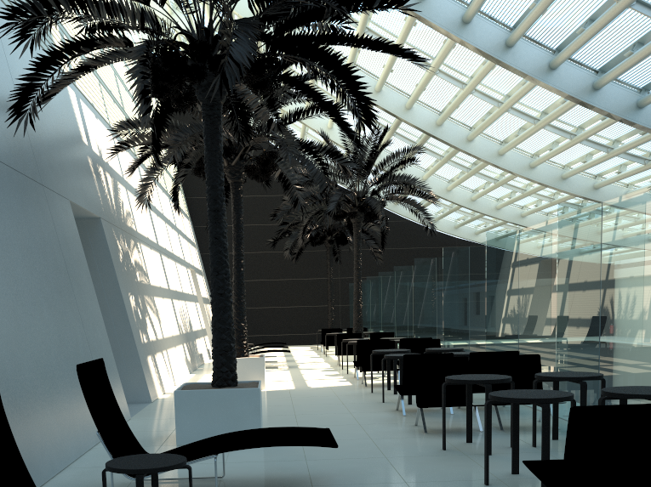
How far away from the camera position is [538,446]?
780 centimetres

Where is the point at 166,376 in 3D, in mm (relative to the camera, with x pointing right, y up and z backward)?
(-3259, -2686, -14881)

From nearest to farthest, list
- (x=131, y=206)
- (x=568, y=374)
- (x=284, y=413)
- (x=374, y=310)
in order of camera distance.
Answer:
(x=568, y=374) < (x=284, y=413) < (x=131, y=206) < (x=374, y=310)

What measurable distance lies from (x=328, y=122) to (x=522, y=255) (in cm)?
1705

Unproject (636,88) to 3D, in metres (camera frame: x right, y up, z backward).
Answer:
(6.13, 2.95, -15.97)

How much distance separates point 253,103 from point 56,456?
6.00 m

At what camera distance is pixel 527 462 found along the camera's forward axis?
17.6 feet

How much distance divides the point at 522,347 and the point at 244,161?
21.7ft

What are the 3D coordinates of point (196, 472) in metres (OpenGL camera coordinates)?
(-1.24, -2.17, -6.82)

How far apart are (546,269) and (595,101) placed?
21.3 ft

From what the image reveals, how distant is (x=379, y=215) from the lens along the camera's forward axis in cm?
2072

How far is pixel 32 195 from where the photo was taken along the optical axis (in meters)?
9.02

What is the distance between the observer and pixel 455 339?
1434 centimetres

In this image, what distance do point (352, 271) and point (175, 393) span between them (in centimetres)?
2581

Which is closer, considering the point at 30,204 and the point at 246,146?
the point at 30,204

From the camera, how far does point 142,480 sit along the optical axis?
15.0ft

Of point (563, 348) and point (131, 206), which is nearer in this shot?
point (563, 348)

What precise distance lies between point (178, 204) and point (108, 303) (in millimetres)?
4140

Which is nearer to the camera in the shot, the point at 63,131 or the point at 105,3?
the point at 105,3

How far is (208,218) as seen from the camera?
9.15m

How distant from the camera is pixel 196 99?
10.0 meters

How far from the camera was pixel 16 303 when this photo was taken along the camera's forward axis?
7223 mm

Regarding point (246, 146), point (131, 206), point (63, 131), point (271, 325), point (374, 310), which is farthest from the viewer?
point (271, 325)
